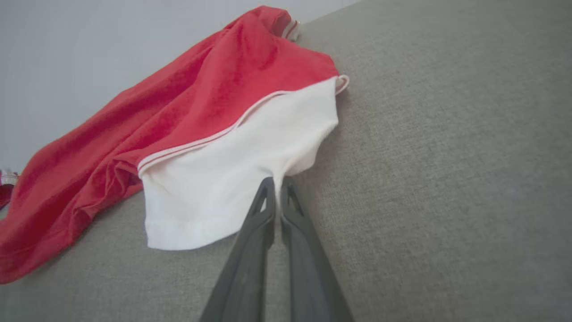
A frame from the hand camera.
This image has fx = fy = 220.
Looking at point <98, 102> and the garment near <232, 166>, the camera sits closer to the garment near <232, 166>.
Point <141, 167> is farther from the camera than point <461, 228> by 5.1 centimetres.
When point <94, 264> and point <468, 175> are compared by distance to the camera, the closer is point <468, 175>.
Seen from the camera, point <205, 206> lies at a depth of 14.3 centimetres.
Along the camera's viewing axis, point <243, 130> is 14.9 centimetres out.
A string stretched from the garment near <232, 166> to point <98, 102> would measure 72.0 centimetres.
